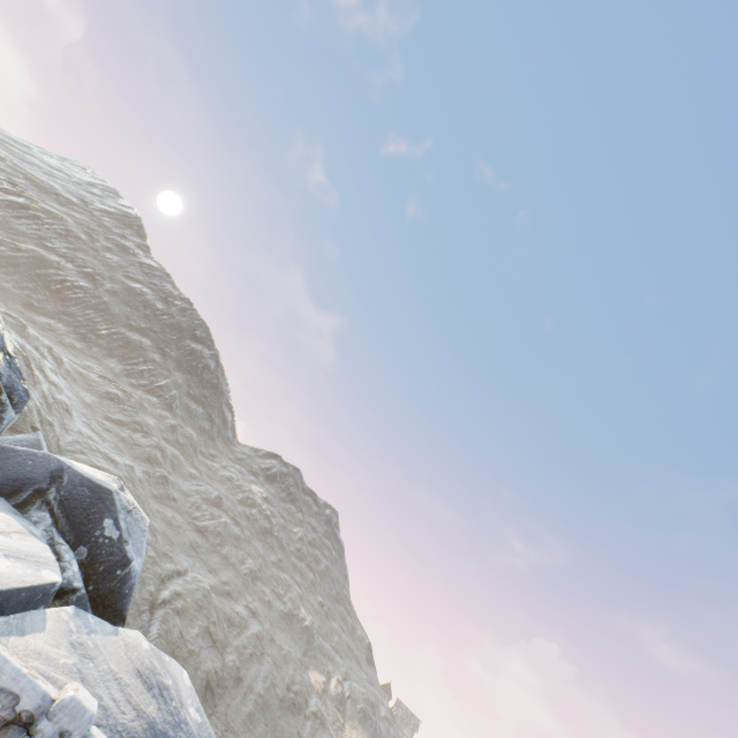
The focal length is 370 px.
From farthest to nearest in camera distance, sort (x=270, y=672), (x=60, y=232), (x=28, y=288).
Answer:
(x=60, y=232), (x=28, y=288), (x=270, y=672)

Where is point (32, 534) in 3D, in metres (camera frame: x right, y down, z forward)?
(-10.51, 5.17, 11.54)

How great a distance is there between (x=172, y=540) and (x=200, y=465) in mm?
30731

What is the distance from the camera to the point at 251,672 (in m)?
34.8

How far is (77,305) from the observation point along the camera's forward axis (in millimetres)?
65312

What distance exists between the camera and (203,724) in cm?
1302

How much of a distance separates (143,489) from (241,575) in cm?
1839

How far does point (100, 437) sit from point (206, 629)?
24009 millimetres

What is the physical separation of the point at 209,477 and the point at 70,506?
5923 cm

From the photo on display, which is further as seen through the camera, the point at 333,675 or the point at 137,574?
the point at 333,675

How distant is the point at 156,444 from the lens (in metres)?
53.3

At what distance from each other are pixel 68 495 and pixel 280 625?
153 ft

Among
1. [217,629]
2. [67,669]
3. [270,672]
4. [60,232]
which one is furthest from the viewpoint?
[60,232]

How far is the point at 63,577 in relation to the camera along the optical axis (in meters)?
11.7

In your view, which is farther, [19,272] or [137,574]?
[19,272]

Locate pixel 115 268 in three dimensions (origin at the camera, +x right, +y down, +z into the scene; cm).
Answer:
(-5475, -2182, 7981)

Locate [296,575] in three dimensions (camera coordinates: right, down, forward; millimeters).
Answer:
(-14233, 40878, 72875)

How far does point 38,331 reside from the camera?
178 ft

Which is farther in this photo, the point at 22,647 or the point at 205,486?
the point at 205,486

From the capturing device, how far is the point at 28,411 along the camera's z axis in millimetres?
26594

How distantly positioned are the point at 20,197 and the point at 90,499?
268ft

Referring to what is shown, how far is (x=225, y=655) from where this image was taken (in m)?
33.4

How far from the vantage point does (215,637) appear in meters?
33.6
